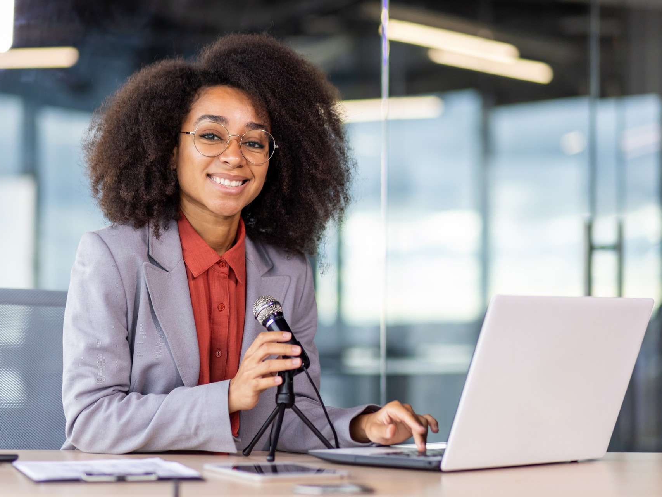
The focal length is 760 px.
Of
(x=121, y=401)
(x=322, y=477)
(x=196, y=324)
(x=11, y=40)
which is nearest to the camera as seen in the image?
(x=322, y=477)

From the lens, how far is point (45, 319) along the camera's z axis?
5.75 feet

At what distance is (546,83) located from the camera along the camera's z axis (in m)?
4.17

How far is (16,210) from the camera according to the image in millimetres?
3711

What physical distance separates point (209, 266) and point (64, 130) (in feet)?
7.57

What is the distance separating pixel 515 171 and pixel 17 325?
3068mm

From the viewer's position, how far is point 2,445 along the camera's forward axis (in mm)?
1622

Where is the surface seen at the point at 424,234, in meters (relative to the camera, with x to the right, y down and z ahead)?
(0.52, -0.08, 4.20)

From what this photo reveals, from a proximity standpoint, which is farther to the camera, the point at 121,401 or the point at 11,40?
the point at 11,40

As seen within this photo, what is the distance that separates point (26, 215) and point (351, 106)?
179cm

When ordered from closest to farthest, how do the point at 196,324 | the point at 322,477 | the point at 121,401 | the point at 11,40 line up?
1. the point at 322,477
2. the point at 121,401
3. the point at 196,324
4. the point at 11,40

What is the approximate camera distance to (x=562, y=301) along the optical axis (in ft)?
3.61

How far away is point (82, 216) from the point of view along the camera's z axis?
3.77 meters

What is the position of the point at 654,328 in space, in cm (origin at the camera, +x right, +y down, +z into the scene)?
(171, 42, 403)

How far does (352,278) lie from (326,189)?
202 centimetres

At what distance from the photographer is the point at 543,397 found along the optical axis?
1.15 meters

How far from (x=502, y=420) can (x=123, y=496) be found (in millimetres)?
551

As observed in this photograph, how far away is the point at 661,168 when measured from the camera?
159 inches

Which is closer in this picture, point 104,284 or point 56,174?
point 104,284

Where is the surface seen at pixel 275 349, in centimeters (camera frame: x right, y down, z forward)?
(-9, 17, 128)

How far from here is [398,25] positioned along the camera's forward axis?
4246 millimetres

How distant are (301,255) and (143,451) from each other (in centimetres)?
82
